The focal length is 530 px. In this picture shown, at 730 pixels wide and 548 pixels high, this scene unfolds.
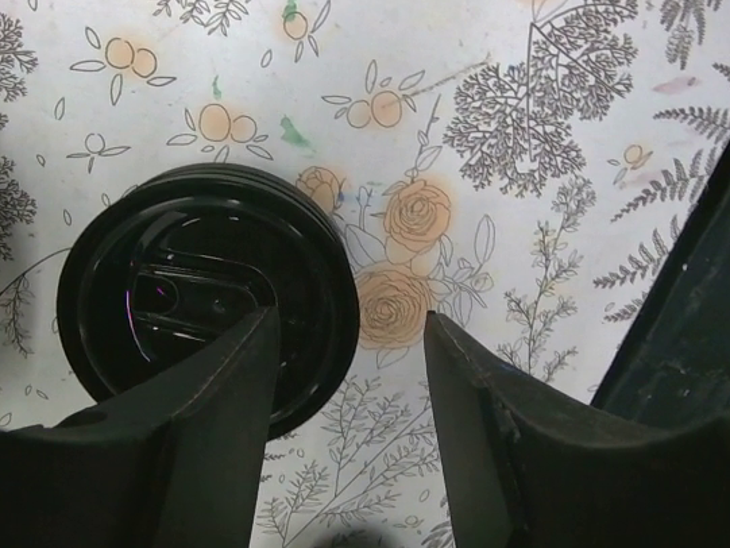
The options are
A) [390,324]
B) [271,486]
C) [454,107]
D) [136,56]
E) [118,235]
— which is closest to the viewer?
[118,235]

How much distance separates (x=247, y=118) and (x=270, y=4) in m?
0.04

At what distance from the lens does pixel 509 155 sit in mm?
203

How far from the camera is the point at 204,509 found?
80 millimetres

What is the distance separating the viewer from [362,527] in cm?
26.6

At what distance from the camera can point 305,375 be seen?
172mm

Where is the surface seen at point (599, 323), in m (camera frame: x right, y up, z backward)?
(0.106, -0.022, -0.240)

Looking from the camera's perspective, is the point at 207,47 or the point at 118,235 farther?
the point at 207,47

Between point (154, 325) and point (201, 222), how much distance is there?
39 mm

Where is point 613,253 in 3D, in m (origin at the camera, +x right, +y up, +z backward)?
(0.106, 0.009, -0.227)

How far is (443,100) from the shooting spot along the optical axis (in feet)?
0.63

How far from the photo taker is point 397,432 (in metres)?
0.25

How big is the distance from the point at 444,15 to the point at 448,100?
0.03 metres

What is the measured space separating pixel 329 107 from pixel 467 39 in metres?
0.05

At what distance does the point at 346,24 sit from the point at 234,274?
0.303 feet

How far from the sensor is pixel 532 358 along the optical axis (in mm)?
242

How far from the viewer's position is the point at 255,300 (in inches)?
7.02

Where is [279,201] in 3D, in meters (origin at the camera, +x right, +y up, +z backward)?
(-0.025, 0.021, -0.153)

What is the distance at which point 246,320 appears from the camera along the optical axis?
13.2 centimetres

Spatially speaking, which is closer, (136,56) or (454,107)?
(136,56)

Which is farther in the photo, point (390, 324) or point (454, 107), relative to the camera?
point (390, 324)

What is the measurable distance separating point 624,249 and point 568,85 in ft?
0.25

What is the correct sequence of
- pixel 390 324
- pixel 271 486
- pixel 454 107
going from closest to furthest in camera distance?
pixel 454 107, pixel 390 324, pixel 271 486
